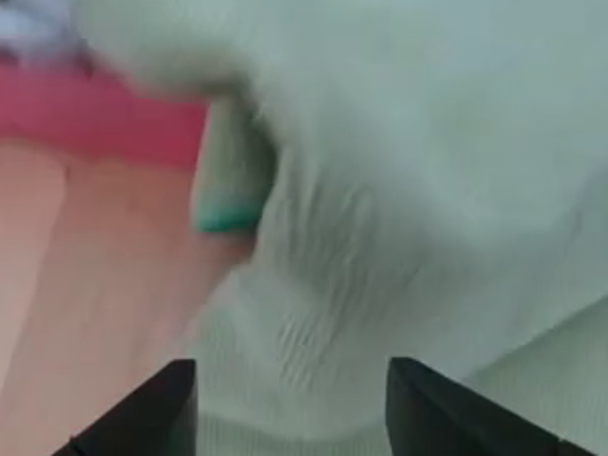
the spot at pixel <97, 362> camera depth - 22.2 cm
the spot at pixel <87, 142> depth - 24.4 cm
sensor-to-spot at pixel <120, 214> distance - 24.1 cm
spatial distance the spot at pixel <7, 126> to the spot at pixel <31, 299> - 7.0 cm
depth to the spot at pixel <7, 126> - 24.6 cm
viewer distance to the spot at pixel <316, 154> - 14.9 cm
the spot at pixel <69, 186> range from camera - 24.5 cm
